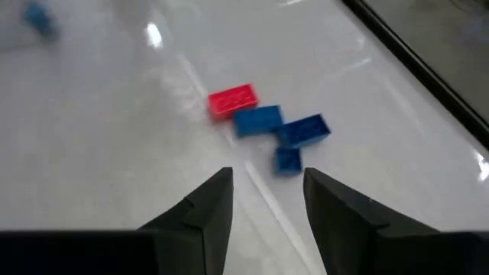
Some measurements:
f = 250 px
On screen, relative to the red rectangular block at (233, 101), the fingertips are lower.
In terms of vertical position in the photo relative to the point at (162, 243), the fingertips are further up.
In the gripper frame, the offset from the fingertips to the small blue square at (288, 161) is 4 centimetres to the right, 8 centimetres down and 18 centimetres forward.
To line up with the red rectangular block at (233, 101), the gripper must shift left.
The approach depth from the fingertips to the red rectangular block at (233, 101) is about 24 centimetres.
